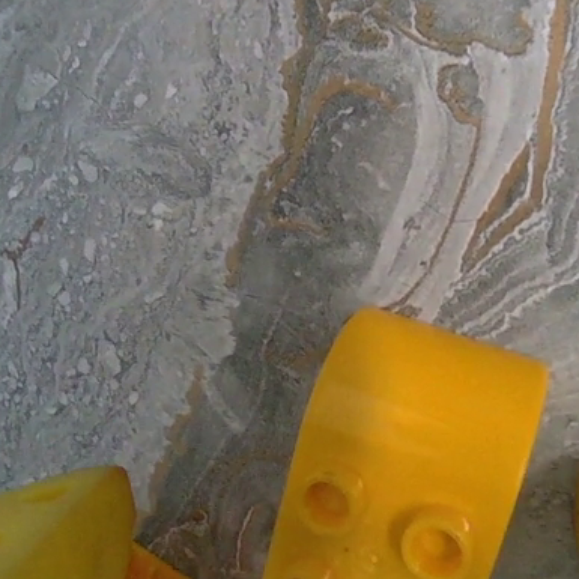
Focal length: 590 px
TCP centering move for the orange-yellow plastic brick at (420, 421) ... Right by 0.01 m / up by 0.02 m
